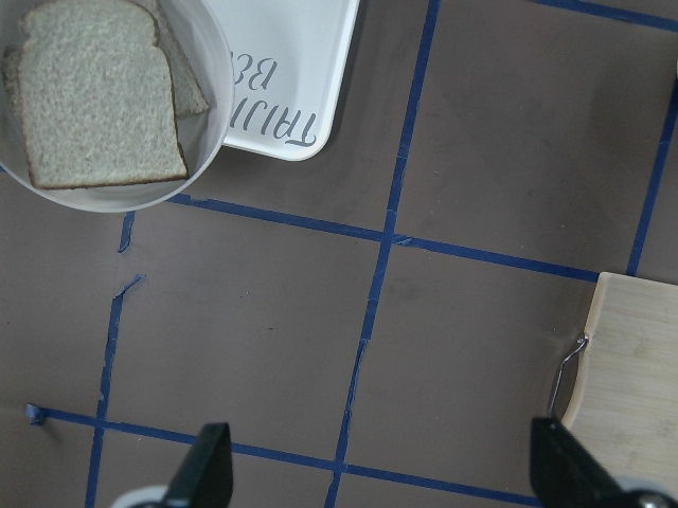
depth to the spot at pixel x=22, y=314 (centimetres)	47.9
the spot at pixel x=103, y=149 camera depth (centimetres)	33.8
closer one (the spot at pixel x=89, y=86, the spot at pixel x=21, y=447)	spot at pixel x=89, y=86
depth reading for the spot at pixel x=423, y=411 (centimetres)	49.2
the spot at pixel x=272, y=134 camera range (centimetres)	45.7
camera depth of the spot at pixel x=378, y=78 (centimetres)	45.2
distance the spot at pixel x=89, y=86 to the spot at pixel x=272, y=134 (centimetres)	16.3
d(the spot at pixel x=423, y=411, the spot at pixel x=378, y=78) (centimetres)	32.6
